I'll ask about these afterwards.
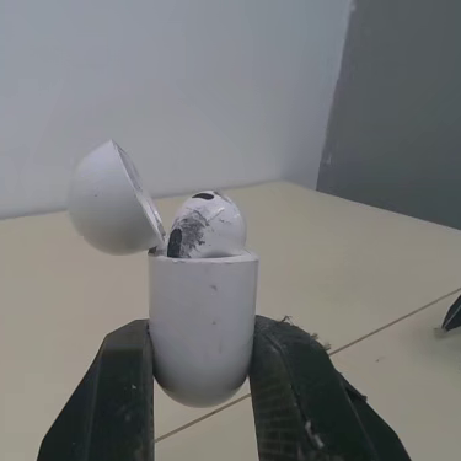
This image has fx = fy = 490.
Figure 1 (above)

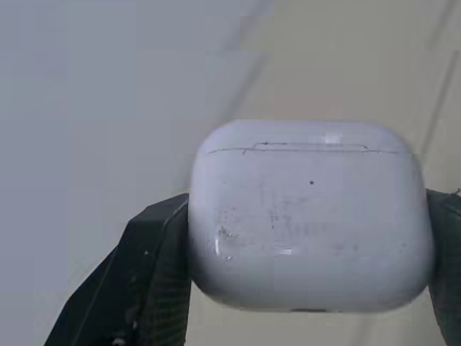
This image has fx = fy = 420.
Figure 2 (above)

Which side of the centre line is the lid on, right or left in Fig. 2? right
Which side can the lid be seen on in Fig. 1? left
